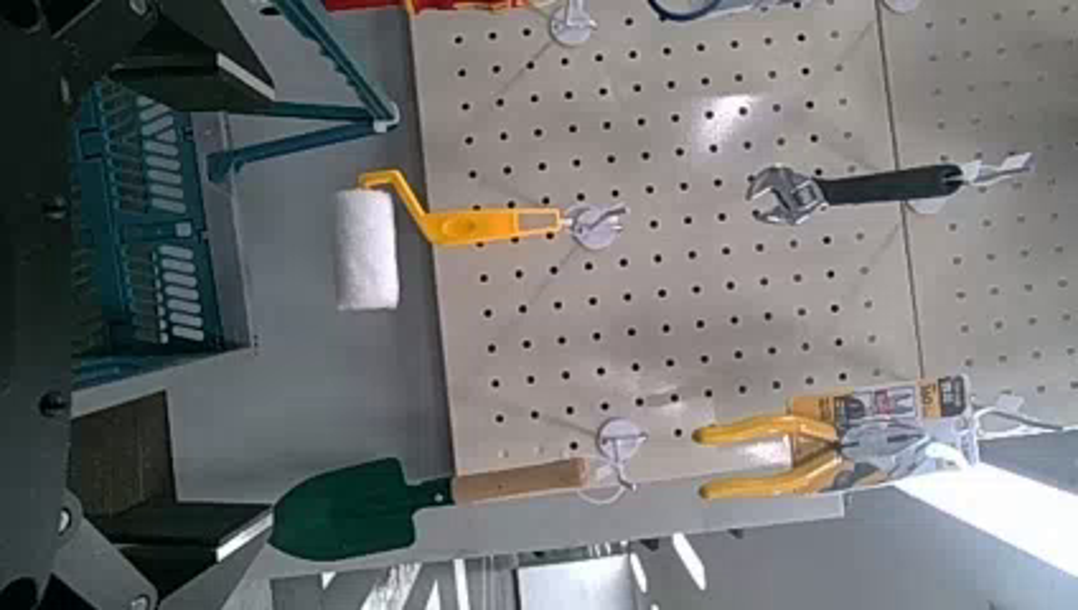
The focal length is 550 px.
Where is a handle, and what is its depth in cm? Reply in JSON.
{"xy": [921, 184], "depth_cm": 36.2}
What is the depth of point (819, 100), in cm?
46.1
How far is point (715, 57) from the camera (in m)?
0.46
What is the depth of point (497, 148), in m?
0.46
